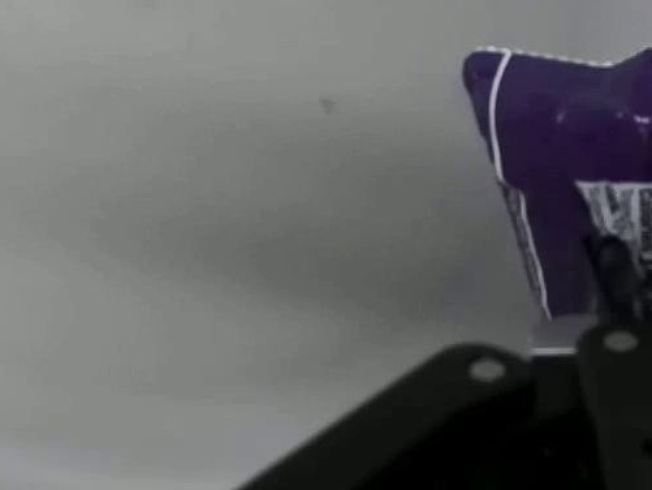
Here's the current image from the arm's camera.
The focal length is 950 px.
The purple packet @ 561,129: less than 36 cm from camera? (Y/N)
Y

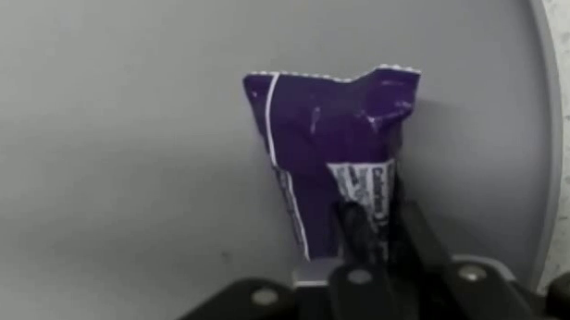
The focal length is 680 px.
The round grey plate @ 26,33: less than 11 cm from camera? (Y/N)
N

